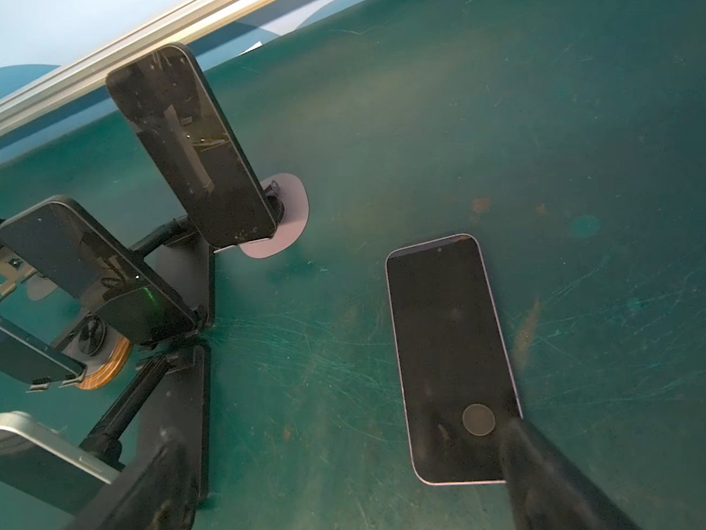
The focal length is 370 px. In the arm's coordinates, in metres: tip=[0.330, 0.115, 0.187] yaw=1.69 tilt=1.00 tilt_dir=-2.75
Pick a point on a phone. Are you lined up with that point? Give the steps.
Phone: at (452, 356)
Going straight down, the gripper lands at: (439, 439)
Gap right in the image ≈ 0.016 m
Gap up in the image ≈ 0.046 m
Image right, in the arm's axes = (cos(yaw), sin(yaw)) = (cos(1.69), sin(1.69)) = (-0.119, 0.993)
Image up, in the arm's axes = (-sin(yaw), cos(yaw)) = (-0.993, -0.119)
Move = gap right · image right + gap up · image up = 0.016 · (-0.119, 0.993) + 0.046 · (-0.993, -0.119) = (-0.048, 0.010) m
New position = tip + move = (0.330, 0.115) + (-0.048, 0.010) = (0.282, 0.125) m
Length of the move = √((-0.048)² + 0.010²) = 0.049 m
Lined up (within 0.02 m)? 0.049 ≥ 0.02, so no
